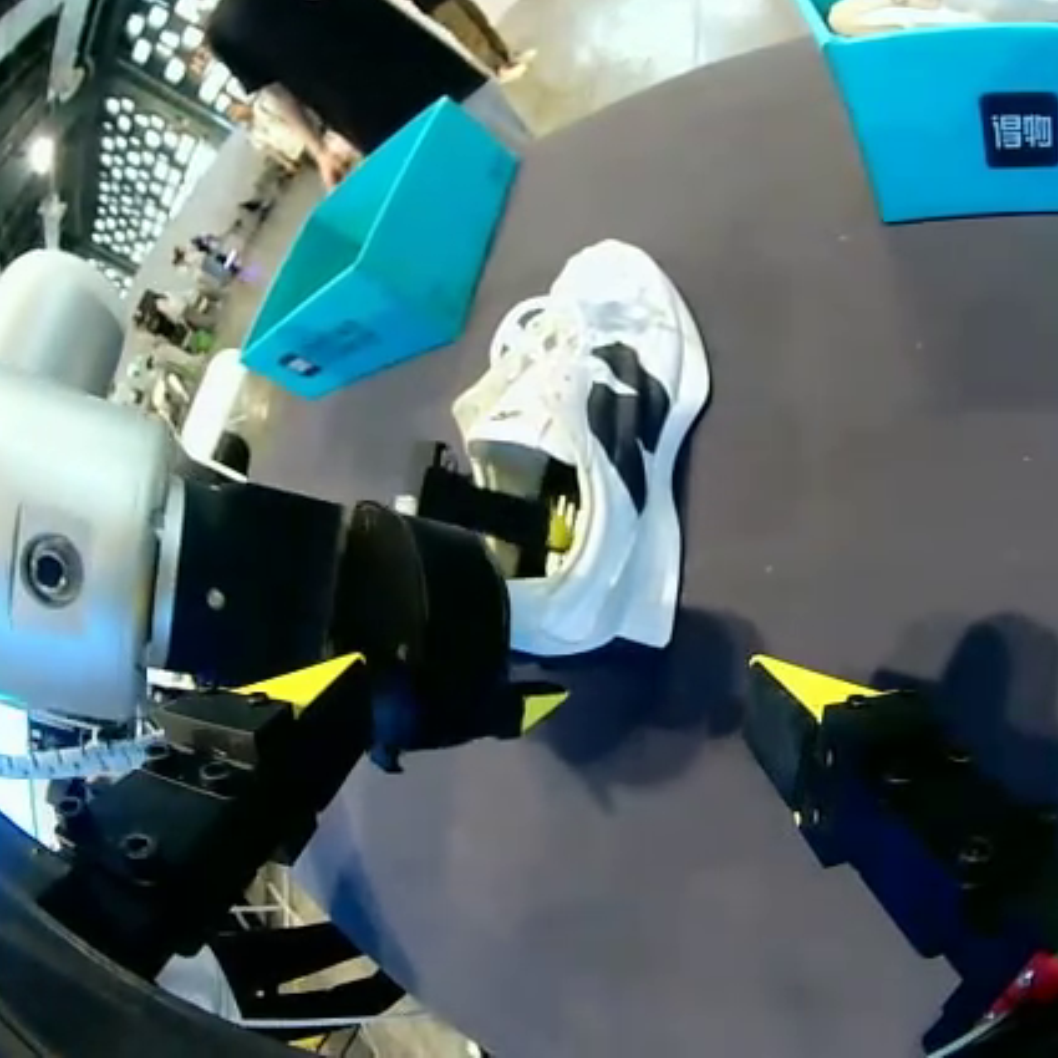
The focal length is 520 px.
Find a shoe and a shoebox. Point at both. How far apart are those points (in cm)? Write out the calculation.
Shoe: pixel (593, 384), depth ~ 27.2 cm
Shoebox: pixel (372, 287), depth ~ 45.2 cm
Offset in the image plane ~ 23.6 cm
Depth offset = 45.2 - 27.2 = 18.0 cm
Total distance = sqrt(offset in the image plane**2 + depth offset**2) = sqrt(23.6**2 + 18.0**2) = 29.7 cm
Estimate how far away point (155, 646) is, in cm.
11.0
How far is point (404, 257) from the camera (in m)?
0.470
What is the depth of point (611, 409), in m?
0.275
